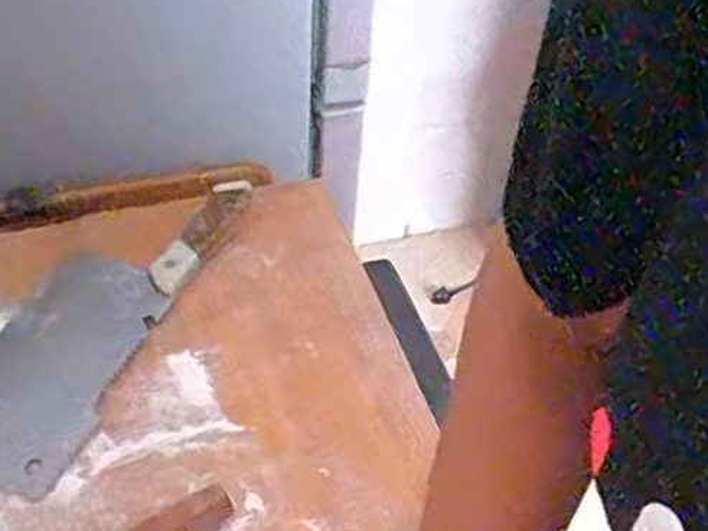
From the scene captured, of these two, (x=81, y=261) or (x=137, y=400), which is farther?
(x=81, y=261)

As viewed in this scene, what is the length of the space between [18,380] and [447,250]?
1560mm

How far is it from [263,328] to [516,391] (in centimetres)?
30.1

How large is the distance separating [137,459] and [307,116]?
1.400ft

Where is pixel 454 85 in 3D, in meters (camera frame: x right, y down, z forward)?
(0.213, -0.369, 1.920)

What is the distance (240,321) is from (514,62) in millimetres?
1475

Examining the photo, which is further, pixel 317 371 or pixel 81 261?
pixel 81 261

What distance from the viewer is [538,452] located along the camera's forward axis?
1.333 feet

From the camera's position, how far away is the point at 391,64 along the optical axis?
68.55 inches

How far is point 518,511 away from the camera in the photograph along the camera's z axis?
403mm

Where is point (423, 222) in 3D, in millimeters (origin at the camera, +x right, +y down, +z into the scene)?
(163, -95, 2114)

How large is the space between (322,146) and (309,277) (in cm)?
25.5

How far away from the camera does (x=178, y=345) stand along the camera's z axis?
65.9cm

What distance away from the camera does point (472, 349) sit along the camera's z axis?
16.12 inches

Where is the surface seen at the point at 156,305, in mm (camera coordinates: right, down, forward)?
(-149, 31, 685)

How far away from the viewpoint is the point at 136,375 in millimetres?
639

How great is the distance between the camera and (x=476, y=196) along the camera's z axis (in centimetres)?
216.6

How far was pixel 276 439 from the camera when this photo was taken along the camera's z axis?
0.605 meters

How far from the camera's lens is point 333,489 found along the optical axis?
0.574 metres
